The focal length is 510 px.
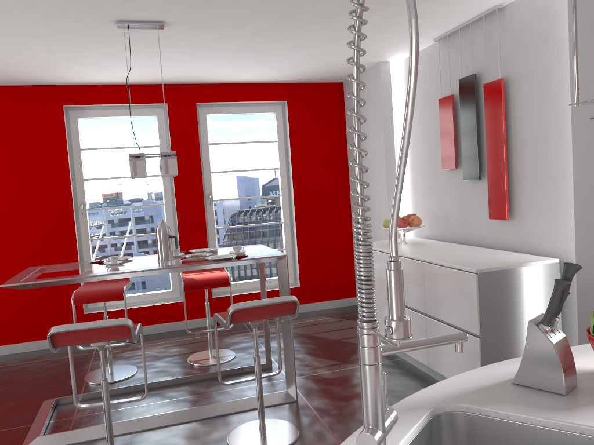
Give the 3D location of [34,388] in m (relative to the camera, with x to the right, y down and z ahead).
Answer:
(-2.07, 1.31, 4.05)

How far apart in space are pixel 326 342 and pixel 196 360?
1172 millimetres

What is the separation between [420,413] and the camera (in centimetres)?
124

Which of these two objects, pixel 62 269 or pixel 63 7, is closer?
pixel 63 7

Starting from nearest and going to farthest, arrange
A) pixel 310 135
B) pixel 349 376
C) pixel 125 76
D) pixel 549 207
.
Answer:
pixel 549 207 → pixel 349 376 → pixel 125 76 → pixel 310 135

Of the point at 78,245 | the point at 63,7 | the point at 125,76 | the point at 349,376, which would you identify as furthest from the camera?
the point at 78,245

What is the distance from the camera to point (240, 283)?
579 cm

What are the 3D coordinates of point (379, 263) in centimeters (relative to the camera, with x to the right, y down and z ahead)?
(69, 34, 430)

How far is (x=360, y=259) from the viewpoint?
0.92 m

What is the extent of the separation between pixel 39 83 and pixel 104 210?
1364 millimetres

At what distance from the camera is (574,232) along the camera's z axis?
125 inches

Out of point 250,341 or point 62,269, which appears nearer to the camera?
point 62,269

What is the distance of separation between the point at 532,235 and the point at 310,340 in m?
2.22

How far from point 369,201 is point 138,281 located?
2608 millimetres

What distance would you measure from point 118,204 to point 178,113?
3.76 ft

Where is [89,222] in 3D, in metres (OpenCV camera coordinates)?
(-2.15, 0.00, 5.32)

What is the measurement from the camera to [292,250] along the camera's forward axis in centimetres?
597

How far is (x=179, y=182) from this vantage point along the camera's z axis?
5.44 m

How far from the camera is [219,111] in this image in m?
5.63

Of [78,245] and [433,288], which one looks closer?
[433,288]

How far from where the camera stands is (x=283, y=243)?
5.93 metres

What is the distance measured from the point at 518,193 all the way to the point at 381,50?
71.9 inches

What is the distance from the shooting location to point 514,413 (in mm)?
1208
